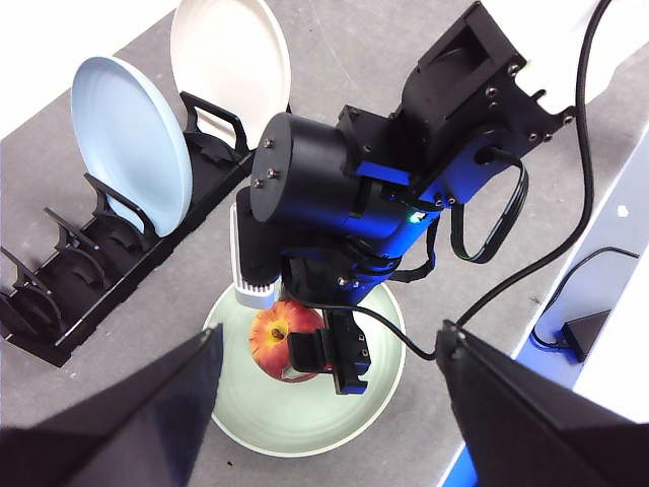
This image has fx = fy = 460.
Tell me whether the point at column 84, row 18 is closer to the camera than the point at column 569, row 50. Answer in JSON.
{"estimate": false}
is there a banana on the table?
no, there isn't one
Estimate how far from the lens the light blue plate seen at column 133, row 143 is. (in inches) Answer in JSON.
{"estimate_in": 20.8}
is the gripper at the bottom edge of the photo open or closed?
it's open, with a wide gap between its fingers.
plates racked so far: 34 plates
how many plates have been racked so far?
34 plates
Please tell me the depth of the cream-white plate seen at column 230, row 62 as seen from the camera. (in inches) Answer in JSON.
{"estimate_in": 23.1}
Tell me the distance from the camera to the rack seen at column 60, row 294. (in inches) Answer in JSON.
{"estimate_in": 20.6}
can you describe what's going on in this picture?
a black robot arm is reaching over an apple on a pale green plate, with a black rack holding a couple of plates beside it on a gray surface.
